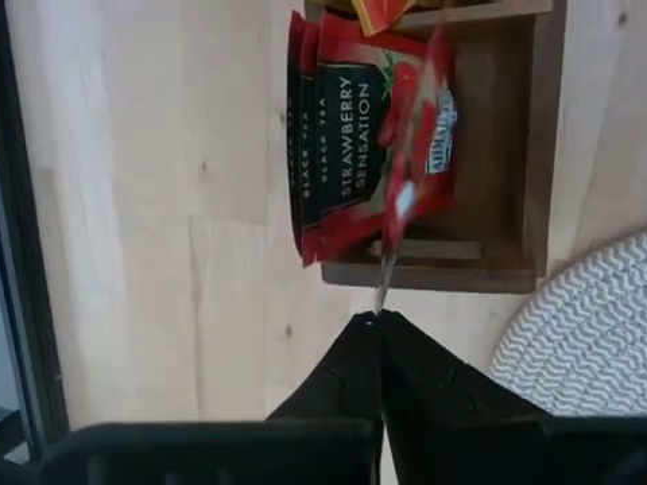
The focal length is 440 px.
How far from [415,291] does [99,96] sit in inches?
7.90

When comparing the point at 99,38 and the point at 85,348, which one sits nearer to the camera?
the point at 99,38

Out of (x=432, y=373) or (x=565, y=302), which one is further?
(x=565, y=302)

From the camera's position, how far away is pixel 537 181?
132mm

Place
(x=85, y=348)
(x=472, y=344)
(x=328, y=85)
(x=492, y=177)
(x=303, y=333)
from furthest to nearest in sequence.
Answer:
(x=85, y=348) → (x=303, y=333) → (x=472, y=344) → (x=492, y=177) → (x=328, y=85)

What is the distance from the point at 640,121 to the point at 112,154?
0.844 ft

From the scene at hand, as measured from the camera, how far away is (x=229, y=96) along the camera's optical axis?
0.217m

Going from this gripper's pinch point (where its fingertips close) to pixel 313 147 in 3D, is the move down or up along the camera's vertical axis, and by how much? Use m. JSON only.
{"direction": "up", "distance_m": 0.047}

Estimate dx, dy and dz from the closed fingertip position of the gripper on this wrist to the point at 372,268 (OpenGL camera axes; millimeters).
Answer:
(3, 12, -29)

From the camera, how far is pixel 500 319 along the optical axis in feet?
0.653

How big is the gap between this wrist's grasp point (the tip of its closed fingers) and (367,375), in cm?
3.8

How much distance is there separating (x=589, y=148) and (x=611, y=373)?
9.9 cm

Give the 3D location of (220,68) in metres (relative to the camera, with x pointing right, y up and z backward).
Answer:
(-0.050, 0.085, -0.214)

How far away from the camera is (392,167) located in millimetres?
136

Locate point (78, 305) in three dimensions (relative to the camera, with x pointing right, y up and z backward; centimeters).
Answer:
(-16.6, -4.3, -29.7)

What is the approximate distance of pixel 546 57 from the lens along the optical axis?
0.412 feet

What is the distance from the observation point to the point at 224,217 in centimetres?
23.9

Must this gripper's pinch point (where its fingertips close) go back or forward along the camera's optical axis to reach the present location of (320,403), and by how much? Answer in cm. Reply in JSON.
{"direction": "back", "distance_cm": 4.7}

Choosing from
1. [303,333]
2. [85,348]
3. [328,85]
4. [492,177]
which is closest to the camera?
[328,85]

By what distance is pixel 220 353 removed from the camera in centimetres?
26.8

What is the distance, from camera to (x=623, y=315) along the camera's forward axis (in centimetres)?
18.0

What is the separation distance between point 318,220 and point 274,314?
12.8 cm

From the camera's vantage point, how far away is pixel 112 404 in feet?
1.038

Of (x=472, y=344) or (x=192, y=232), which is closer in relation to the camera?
(x=472, y=344)

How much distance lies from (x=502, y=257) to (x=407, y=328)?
0.220 ft

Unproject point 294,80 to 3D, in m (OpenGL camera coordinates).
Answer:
(-0.008, 0.044, -0.119)
